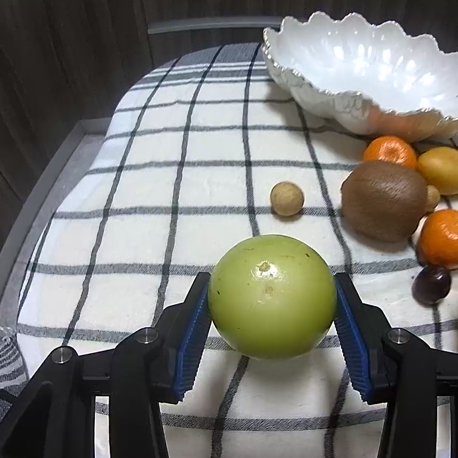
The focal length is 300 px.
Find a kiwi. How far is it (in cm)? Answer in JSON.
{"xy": [382, 196], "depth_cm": 18.9}
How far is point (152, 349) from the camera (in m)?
0.067
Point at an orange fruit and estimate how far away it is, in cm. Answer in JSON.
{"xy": [447, 240], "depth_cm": 18.1}
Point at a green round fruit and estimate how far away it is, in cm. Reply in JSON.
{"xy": [271, 290], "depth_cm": 8.8}
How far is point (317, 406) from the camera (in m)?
0.139
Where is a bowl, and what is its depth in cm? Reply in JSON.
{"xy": [379, 80], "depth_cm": 37.8}
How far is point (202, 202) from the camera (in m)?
0.234
